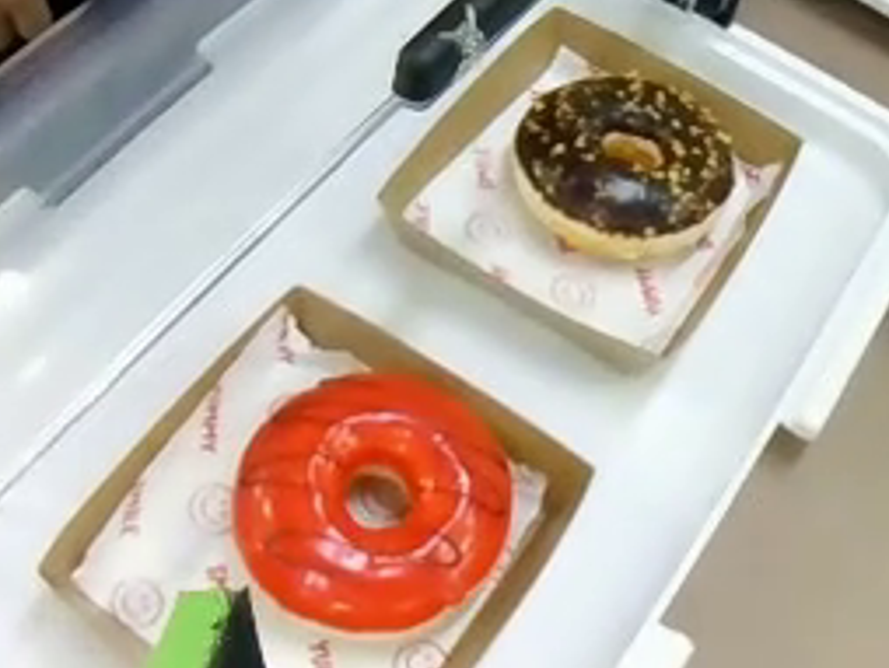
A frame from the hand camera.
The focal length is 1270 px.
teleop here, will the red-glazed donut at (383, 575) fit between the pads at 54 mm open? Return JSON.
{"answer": false}
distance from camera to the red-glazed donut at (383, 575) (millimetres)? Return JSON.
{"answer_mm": 393}
